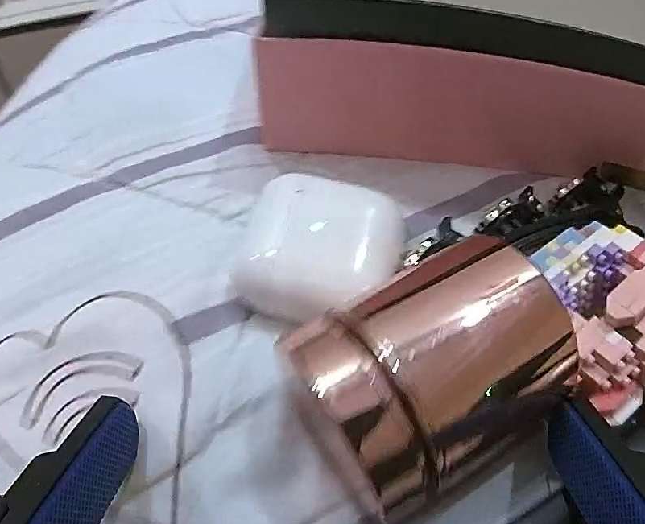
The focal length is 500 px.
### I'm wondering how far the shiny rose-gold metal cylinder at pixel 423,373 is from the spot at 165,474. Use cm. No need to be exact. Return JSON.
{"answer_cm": 7}

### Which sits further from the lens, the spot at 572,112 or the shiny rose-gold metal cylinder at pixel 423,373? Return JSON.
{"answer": "spot at 572,112"}

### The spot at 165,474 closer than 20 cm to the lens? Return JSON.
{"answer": true}

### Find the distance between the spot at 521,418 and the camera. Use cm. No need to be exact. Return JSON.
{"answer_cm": 9}

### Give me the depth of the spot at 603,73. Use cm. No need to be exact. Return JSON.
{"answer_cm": 12}

